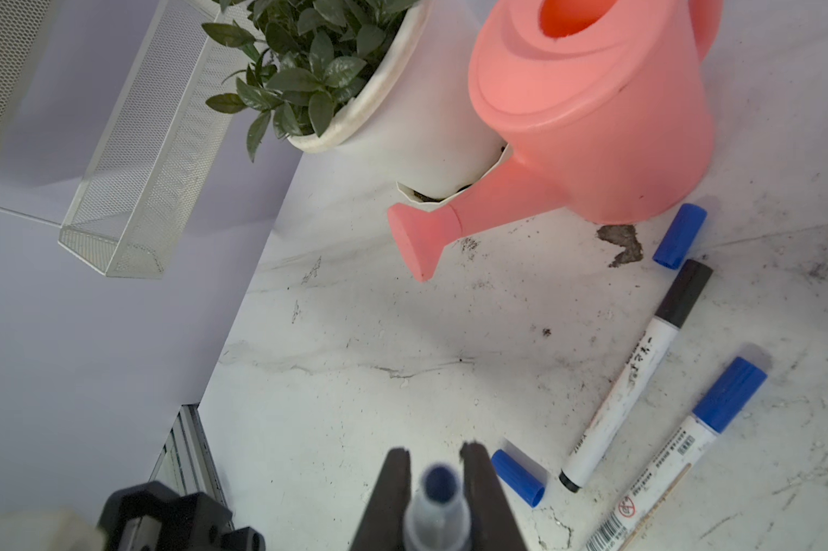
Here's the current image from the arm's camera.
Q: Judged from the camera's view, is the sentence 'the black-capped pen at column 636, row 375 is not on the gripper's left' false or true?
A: true
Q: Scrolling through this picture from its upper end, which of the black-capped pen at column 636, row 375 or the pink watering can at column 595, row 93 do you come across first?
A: the pink watering can
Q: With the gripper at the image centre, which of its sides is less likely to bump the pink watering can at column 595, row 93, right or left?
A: left
